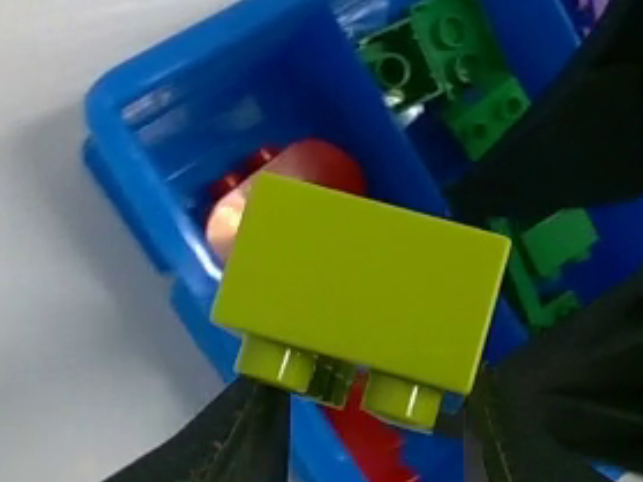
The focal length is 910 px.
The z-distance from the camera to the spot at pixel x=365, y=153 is 33.4 cm.
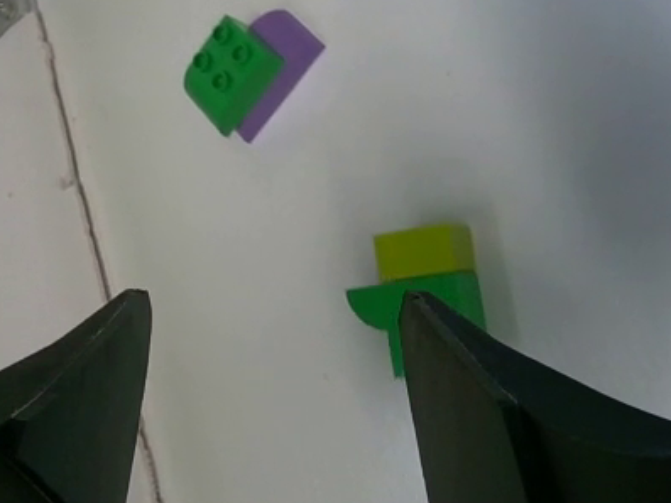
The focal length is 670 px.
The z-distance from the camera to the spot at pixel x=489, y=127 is 28.3 cm.
